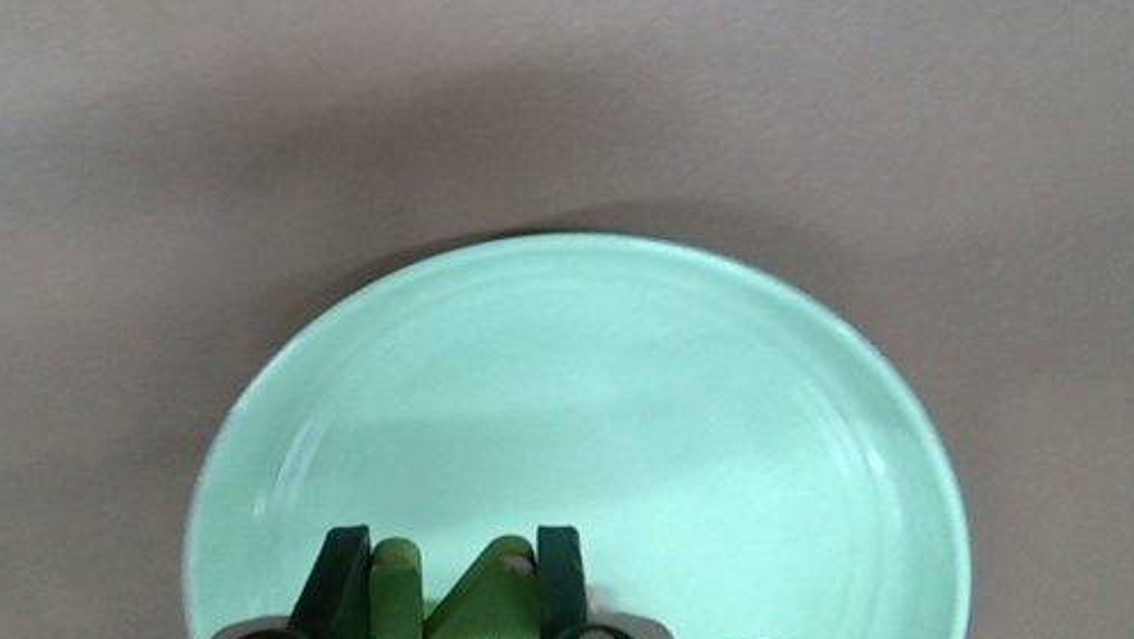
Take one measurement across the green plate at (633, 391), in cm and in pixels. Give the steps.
True size ~ 17.8 cm
Opposite edges: (225, 421), (962, 507)
Size in pixels = sqrt((962 - 225)**2 + (507 - 421)**2) = 742 px
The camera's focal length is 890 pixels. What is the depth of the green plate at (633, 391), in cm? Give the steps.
Distance from the camera = focal length * true size / size in pixels = 890 * 17.8 / 742 = 21.4 cm
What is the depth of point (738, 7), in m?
0.210
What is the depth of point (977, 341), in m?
0.229
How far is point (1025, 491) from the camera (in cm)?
23.9
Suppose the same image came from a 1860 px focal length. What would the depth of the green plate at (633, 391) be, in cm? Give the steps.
Distance from the camera = focal length * true size / size in pixels = 1860 * 17.8 / 742 = 44.6 cm
